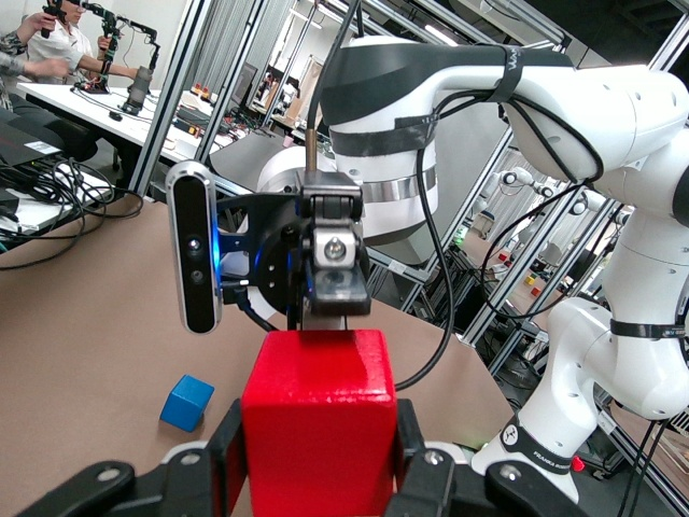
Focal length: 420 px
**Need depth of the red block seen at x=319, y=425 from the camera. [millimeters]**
Roughly 132 mm from the viewpoint.

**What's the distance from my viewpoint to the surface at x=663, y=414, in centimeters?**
Around 61.6 cm.

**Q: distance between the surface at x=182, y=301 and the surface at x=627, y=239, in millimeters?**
634 mm or so.

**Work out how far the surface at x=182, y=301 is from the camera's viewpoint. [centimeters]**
I'd estimate 27.0 cm.

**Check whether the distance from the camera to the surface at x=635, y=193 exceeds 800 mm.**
no

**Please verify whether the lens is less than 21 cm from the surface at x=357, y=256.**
yes

